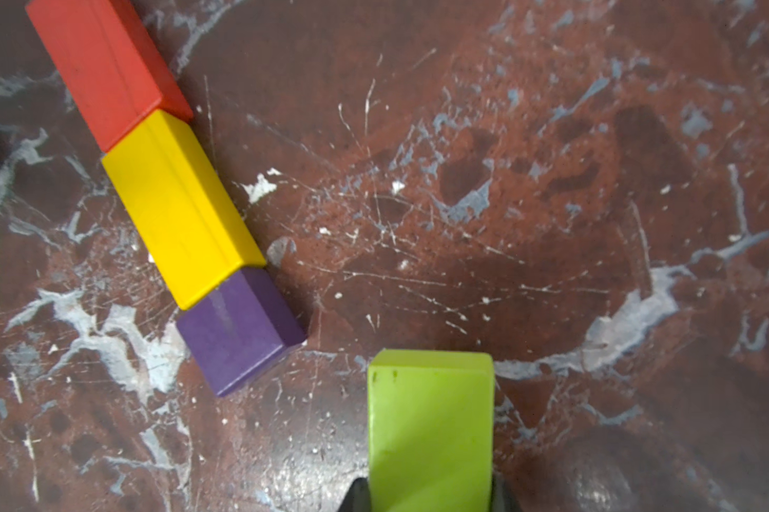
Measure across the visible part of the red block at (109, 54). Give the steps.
True span ≈ 3.3 cm
Endpoints: (63, 80), (148, 34)
Apparent span = √((148 − 63)² + (80 − 34)²) = 97 px
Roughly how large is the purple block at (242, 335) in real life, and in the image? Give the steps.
True span ≈ 2.9 cm
Endpoints: (211, 292), (265, 366)
Apparent span = √((265 − 211)² + (366 − 292)²) = 92 px
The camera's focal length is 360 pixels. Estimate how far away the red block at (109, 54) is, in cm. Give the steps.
Depth = focal length × true span / apparent span = 360 × 3.3 / 97 = 12.2 cm
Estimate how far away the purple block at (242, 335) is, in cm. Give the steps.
Depth = focal length × true span / apparent span = 360 × 2.9 / 92 = 11.3 cm
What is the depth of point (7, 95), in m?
0.148
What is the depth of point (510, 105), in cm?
11.6
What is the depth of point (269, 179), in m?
0.130
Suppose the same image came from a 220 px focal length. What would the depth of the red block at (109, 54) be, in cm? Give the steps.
Depth = focal length × true span / apparent span = 220 × 3.3 / 97 = 7.5 cm
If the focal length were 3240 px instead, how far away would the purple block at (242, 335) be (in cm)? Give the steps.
Depth = focal length × true span / apparent span = 3240 × 2.9 / 92 = 102.1 cm
